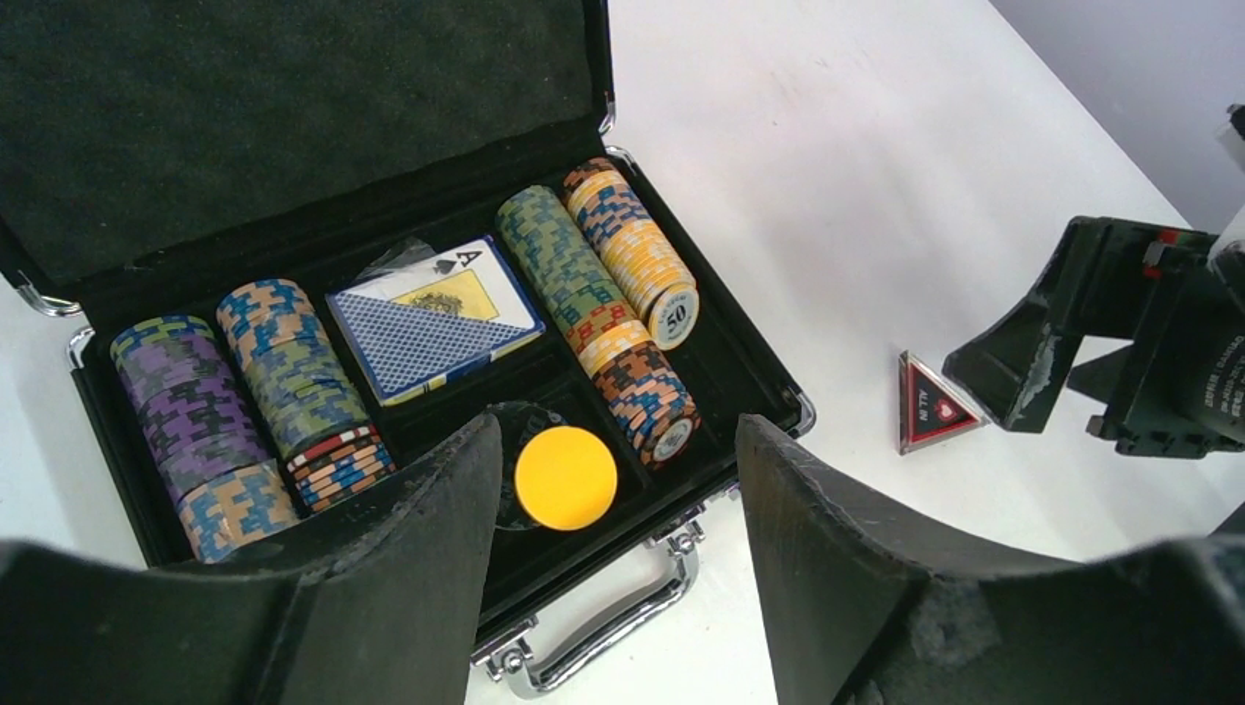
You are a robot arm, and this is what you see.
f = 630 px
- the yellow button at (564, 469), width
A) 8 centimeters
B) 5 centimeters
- B)
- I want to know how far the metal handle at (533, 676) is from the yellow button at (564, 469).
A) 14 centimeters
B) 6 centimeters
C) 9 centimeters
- C)
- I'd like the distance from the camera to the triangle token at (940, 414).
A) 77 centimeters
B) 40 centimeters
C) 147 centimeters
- B)
